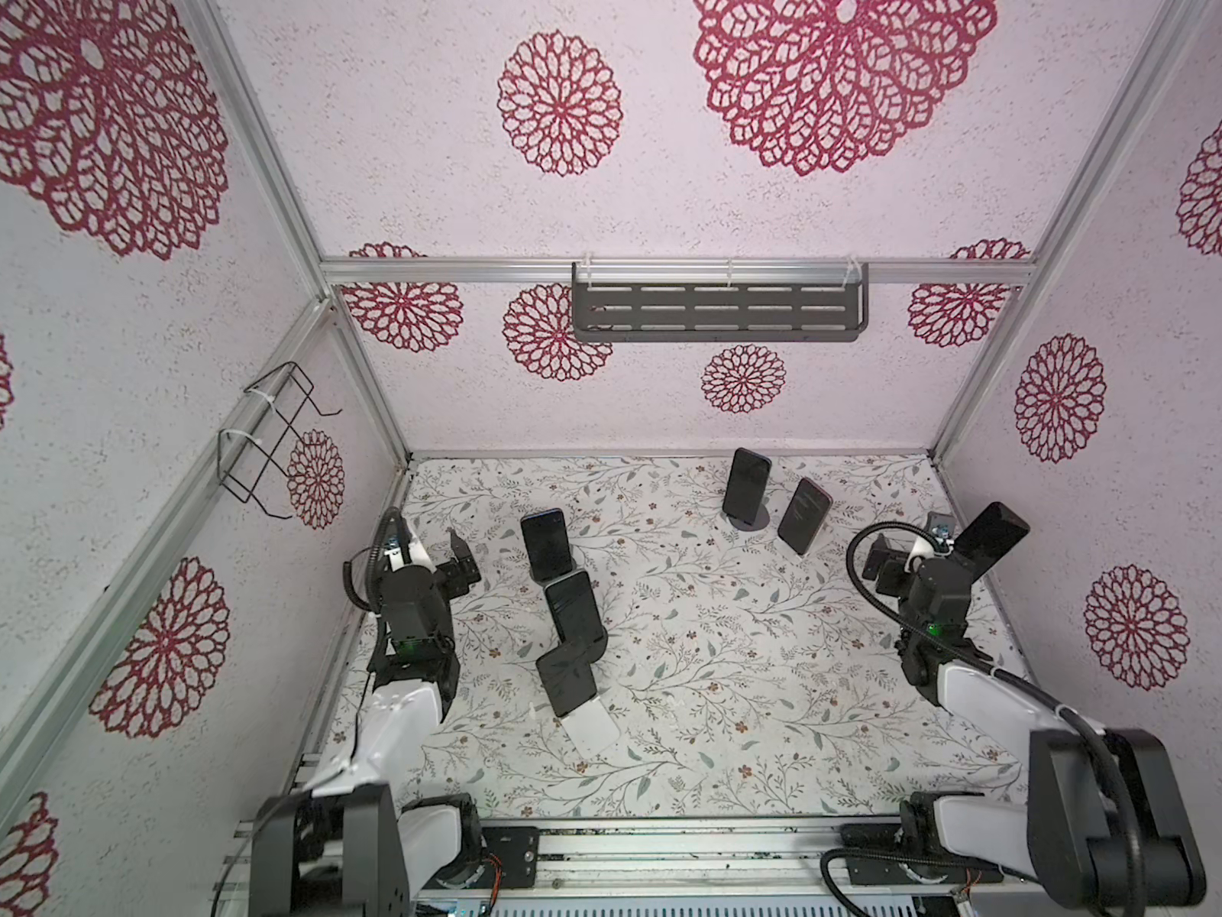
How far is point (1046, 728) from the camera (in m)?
0.48
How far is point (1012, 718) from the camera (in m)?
0.53
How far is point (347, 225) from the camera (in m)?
0.90
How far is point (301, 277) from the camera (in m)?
0.93
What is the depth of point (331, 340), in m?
1.03
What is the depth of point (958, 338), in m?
1.08
